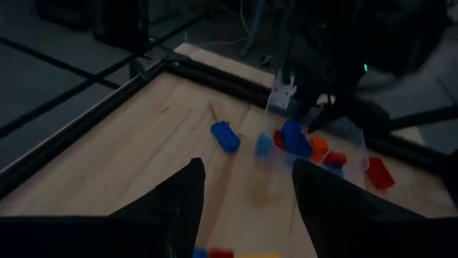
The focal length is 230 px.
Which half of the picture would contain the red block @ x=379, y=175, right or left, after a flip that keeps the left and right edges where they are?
right
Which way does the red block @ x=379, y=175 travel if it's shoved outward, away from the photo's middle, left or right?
right
